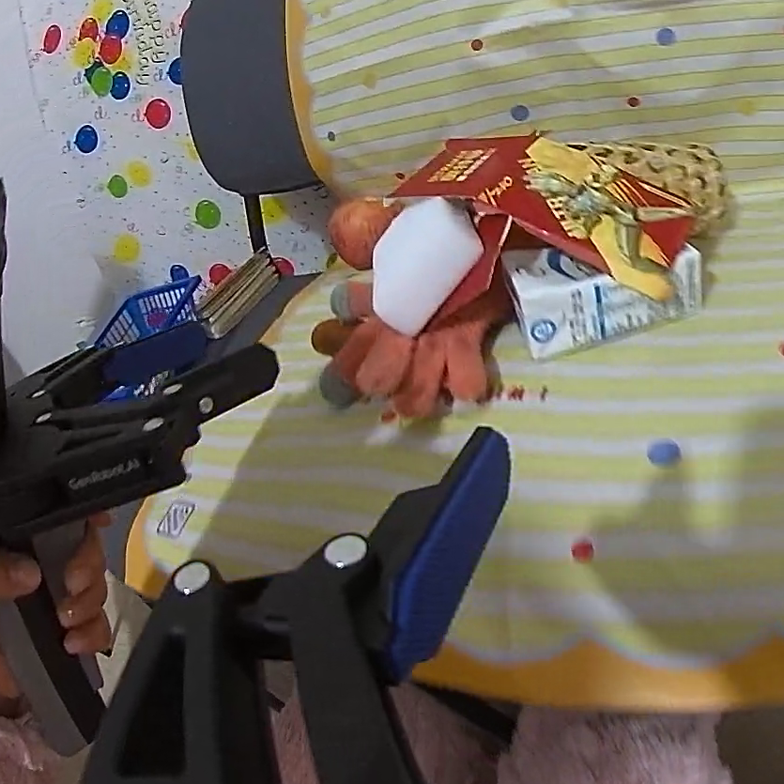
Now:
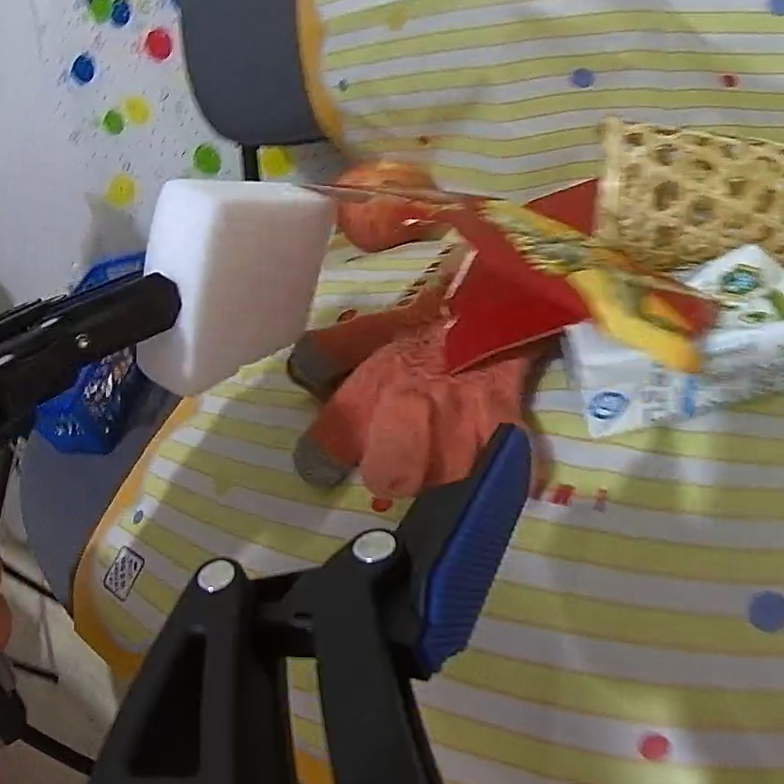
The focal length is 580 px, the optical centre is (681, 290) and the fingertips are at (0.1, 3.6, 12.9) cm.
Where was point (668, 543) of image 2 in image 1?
[591, 417]
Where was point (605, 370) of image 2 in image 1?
[538, 302]
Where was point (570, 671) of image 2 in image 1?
[523, 503]
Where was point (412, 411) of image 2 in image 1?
[398, 344]
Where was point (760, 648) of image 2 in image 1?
[660, 478]
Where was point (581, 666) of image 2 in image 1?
[532, 498]
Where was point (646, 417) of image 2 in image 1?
[572, 339]
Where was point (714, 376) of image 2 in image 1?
[619, 304]
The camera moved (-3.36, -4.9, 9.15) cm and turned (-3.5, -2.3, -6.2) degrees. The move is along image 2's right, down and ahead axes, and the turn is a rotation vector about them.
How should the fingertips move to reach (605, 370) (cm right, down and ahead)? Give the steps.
Same point in image 1: (538, 302)
Lens distortion: small
Corrected for the turn = (538, 302) rotated by (3.5, 2.3, 6.2) degrees = (564, 253)
Parallax in y = 253 − 370 = -117 px
Pixels from centre = 253 − 290 = -37 px
Depth = (focal length × move down − pixels from centre × move ahead) ÷ parallax = (580 × (-4.9) − (-37) × 9.15) ÷ (-117) = (-2842 − (-338.55)) ÷ (-117) = -2503.45 ÷ (-117) = 21.4 cm
Right of the camera = (x − centre x) × depth ÷ focal length = (605 − 681) × 21.4 ÷ 580 = -2.8 cm
Down from the camera = (y − centre y) × depth ÷ focal length = (370 − 290) × 21.4 ÷ 580 = 3.0 cm
Offset = (right, down, depth) − fingertips = (-2.8, 3.0, 21.4) − (0.1, 3.6, 12.9) = (-2.9, -0.6, 8.5) cm
Between the fingers? no
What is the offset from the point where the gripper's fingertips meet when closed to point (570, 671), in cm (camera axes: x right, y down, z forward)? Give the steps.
Same point in image 1: (523, 503)
Lens distortion: too large to triangulate
Estimated depth ≈ 15.5 cm
Right of the camera ≈ -3.6 cm
Down from the camera ≈ 12.3 cm
Offset = (right, down, depth) − fingertips = (-3.6, 12.3, 15.5) − (0.1, 3.6, 12.9) = (-3.7, 8.7, 2.6) cm
Between the fingers? no
